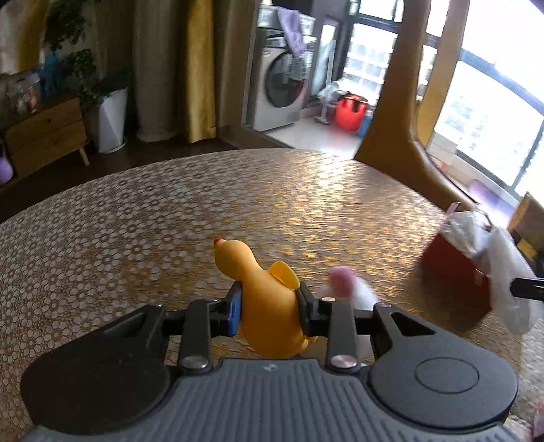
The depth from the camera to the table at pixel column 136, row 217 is 37 centimeters.
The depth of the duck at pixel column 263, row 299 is 12 centimeters.
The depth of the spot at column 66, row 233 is 32 centimeters.
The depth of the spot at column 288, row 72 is 165 centimeters.
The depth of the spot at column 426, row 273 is 36 centimeters.
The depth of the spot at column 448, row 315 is 30 centimeters.
